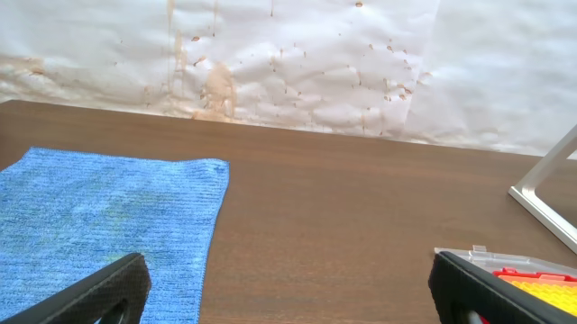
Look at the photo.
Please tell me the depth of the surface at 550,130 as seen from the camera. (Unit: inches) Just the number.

24.8

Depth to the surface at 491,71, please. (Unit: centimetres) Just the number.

57.4

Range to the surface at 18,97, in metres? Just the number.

0.615

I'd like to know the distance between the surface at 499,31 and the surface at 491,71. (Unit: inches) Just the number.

2.9

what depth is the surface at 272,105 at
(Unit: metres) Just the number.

0.609

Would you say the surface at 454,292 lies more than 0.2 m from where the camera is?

No.

